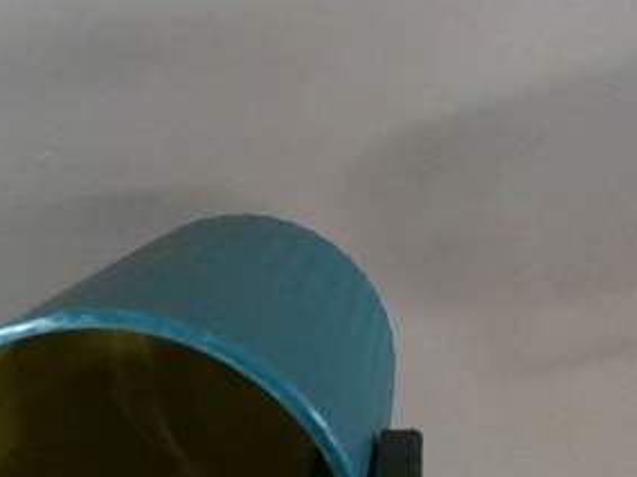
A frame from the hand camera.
How far from the camera would you say the surface at (291, 376) is? The surface at (291, 376) is at a depth of 13.0 cm.
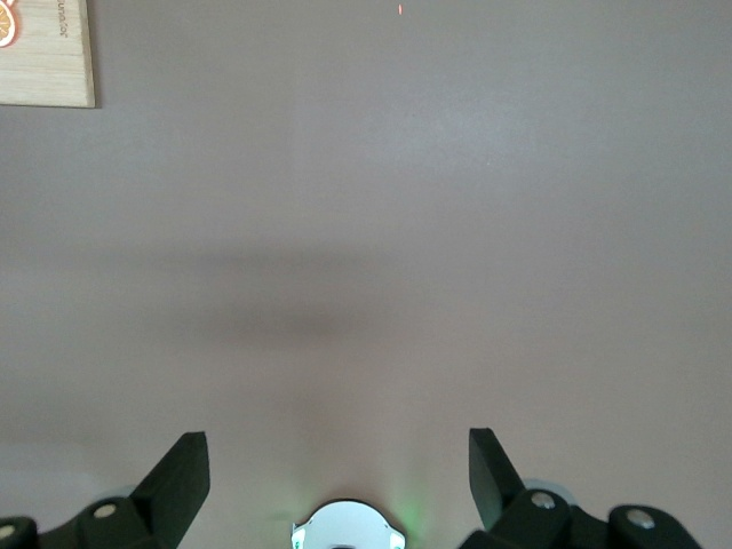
How far from the camera would you say the surface at (575, 173) is? The surface at (575, 173) is at a depth of 60.2 cm.
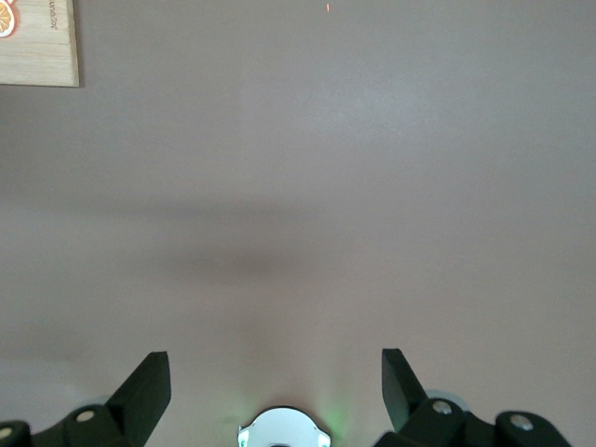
How far from the camera would you say the surface at (497, 83) is? The surface at (497, 83) is at a depth of 58.0 cm.
